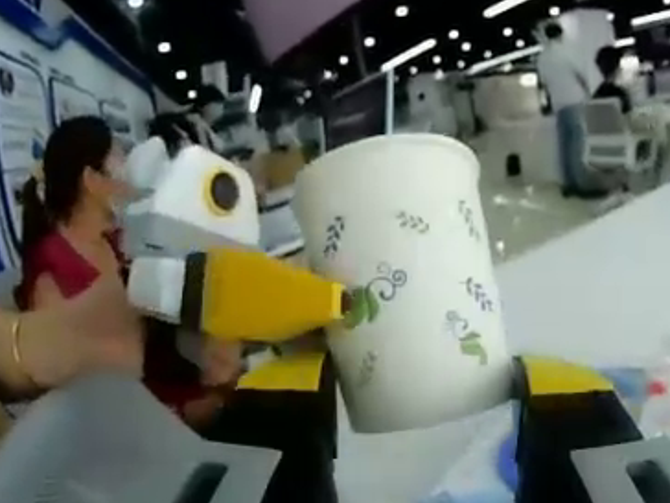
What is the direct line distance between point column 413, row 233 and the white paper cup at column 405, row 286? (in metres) 0.014 metres.
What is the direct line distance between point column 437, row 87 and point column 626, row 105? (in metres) 2.956 metres.
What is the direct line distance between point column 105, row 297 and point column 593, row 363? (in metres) 0.430 metres.
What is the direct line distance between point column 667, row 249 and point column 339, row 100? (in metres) 0.750 metres.
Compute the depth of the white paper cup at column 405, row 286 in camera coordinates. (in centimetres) 9.8 centimetres.
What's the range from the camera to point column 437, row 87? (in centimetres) 465.3 centimetres.
